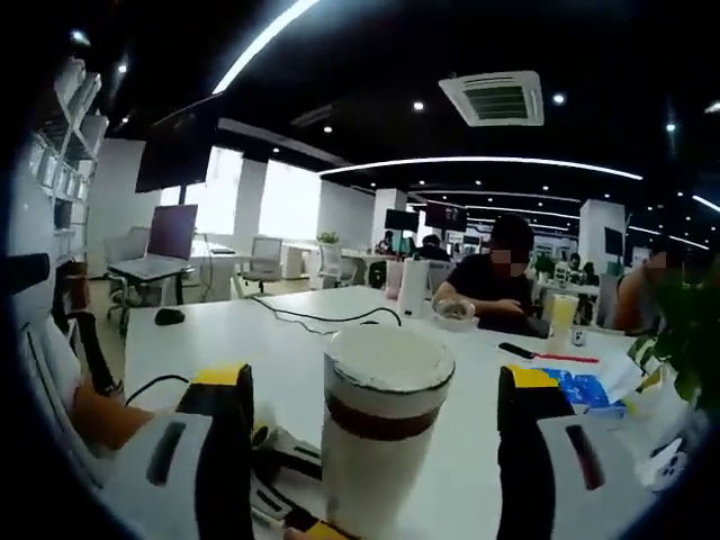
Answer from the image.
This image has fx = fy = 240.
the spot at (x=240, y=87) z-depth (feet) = 7
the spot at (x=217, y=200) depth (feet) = 12
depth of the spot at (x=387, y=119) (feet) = 11
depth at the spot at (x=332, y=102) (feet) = 10
